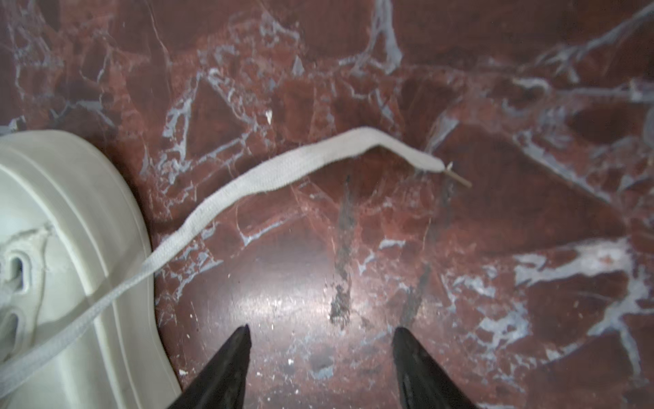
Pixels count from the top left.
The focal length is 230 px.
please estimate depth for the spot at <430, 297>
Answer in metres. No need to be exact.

Approx. 0.14 metres

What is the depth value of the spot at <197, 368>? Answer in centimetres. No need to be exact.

Approx. 19 centimetres

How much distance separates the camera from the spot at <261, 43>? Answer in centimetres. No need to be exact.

Approx. 13 centimetres

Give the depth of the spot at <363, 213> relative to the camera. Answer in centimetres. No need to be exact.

Approx. 14 centimetres

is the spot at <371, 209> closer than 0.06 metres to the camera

No

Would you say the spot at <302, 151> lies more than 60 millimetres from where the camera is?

Yes

